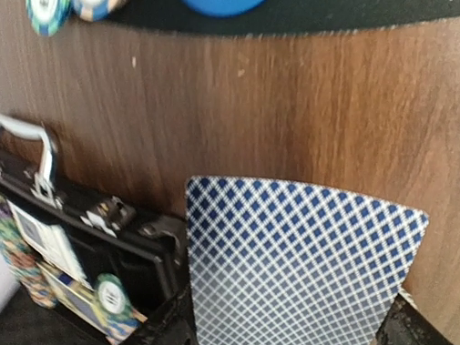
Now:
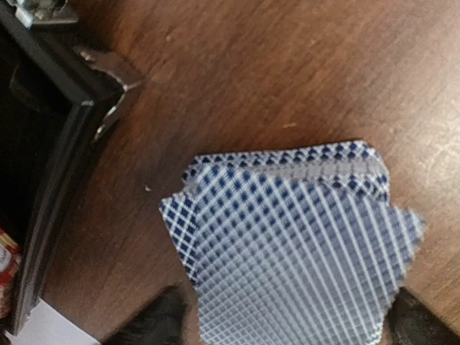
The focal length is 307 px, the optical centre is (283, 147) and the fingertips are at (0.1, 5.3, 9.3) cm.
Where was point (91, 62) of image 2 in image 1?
[151, 234]
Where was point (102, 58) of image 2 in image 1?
[157, 226]
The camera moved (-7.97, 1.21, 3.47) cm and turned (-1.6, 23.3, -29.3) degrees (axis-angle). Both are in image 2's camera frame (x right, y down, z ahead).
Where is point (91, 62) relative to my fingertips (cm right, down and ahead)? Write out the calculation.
In image 1: (151, 234)
Lens distortion: significant, but it mostly cancels in the depth
Corrected for the turn = (151, 234) rotated by (1.6, -23.3, 29.3) degrees = (-73, 113)
Shift in x = -73 - 91 = -164 px
Pixels from centre = -73 - 283 = -356 px
Depth = (focal length * move right - pixels from centre * move ahead) / shift = (307 * (-7.97) - (-356) * 3.47) / (-164) = (-2446.79 - (-1235.32)) / (-164) = -1211.47 / (-164) = 7.4 cm
Right of the camera: about -5.5 cm
Down from the camera: about -2.4 cm
From the fingertips = (right, down, depth) - fingertips = (-5.5, -2.4, 7.4) - (0.1, 5.3, 9.3) = (-5.6, -7.7, -1.9) cm
Between the fingers? no
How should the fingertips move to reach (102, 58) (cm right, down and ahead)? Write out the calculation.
In image 1: (157, 226)
Lens distortion: significant, but it mostly cancels in the depth
Corrected for the turn = (157, 226) rotated by (1.6, -23.3, 29.3) degrees = (-56, 108)
Shift in x = -56 - 102 = -158 px
Pixels from centre = -56 - 283 = -339 px
Depth = (focal length * move right - pixels from centre * move ahead) / shift = (307 * (-7.97) - (-339) * 3.47) / (-158) = (-2446.79 - (-1176.33)) / (-158) = -1270.46 / (-158) = 8.0 cm
Right of the camera: about -5.6 cm
Down from the camera: about -2.7 cm
From the fingertips = (right, down, depth) - fingertips = (-5.6, -2.7, 8.0) - (0.1, 5.3, 9.3) = (-5.7, -8.0, -1.3) cm
Between the fingers? no
